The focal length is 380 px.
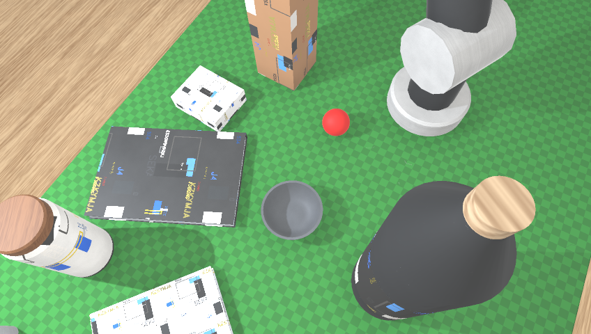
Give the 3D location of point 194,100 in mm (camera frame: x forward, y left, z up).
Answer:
(562, 149, 98)

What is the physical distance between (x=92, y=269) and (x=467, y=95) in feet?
1.812

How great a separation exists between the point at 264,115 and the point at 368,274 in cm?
31.1

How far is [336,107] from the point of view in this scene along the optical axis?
0.584 meters

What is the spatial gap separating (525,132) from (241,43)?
46.5 centimetres

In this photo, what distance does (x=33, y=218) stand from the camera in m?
0.371

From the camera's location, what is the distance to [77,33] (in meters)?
1.713

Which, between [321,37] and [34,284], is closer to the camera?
[34,284]

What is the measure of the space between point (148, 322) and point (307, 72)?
420mm

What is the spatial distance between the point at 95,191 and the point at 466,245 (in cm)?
48.1

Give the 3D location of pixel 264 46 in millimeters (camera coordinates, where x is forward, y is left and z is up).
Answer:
(542, 44, 172)

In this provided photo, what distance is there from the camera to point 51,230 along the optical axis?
1.251ft

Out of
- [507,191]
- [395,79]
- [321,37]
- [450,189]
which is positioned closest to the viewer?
[507,191]

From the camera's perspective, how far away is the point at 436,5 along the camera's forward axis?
0.409 meters

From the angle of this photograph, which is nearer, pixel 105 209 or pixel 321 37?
pixel 105 209

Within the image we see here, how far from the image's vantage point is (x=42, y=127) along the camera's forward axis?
4.969 ft

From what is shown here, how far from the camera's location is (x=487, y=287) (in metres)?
0.237

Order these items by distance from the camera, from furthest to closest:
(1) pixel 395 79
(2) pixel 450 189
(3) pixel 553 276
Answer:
(1) pixel 395 79 → (3) pixel 553 276 → (2) pixel 450 189

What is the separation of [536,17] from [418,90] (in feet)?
1.029

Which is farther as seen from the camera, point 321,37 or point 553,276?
point 321,37

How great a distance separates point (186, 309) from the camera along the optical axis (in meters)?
0.456

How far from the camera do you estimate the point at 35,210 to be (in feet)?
1.227

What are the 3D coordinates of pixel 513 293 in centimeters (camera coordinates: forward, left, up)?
(46.8, -26.8, -15.6)
